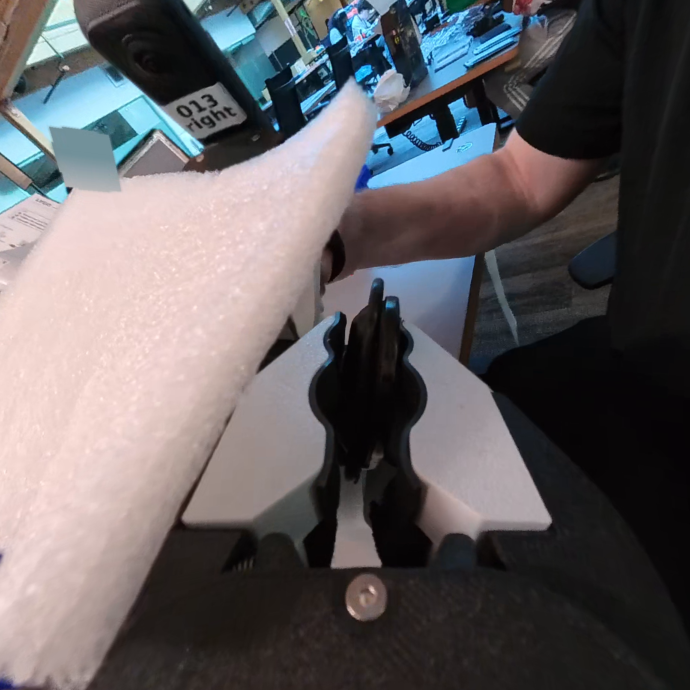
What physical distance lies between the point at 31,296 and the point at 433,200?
13.40 inches

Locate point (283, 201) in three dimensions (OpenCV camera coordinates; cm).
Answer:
(-1.5, -3.8, 9.3)

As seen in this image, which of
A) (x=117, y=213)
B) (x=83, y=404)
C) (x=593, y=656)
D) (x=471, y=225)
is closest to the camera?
(x=593, y=656)

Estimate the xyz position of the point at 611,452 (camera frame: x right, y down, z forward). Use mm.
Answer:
(259, 104, 311)

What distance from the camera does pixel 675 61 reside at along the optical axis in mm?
226

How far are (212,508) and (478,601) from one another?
1.90 inches

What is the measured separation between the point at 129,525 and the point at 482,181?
43.4 cm

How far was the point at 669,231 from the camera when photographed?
0.25m

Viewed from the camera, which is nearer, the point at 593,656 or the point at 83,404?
the point at 593,656

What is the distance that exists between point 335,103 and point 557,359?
0.45 meters

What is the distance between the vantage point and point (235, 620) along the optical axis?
4.7cm

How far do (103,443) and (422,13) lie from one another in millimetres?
3479

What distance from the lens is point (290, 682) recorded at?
0.04 metres

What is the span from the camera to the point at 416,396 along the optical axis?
95mm

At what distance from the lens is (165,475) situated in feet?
0.24

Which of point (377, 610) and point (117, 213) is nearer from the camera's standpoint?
point (377, 610)

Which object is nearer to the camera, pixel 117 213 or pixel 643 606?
pixel 643 606

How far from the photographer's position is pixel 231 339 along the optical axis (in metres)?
0.08

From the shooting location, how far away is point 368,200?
341 millimetres

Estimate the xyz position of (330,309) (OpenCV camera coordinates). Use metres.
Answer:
(-0.021, -0.061, 0.589)

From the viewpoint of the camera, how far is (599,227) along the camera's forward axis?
4.574 feet

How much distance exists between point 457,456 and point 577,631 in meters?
0.03

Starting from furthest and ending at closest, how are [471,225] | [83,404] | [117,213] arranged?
[471,225] → [117,213] → [83,404]
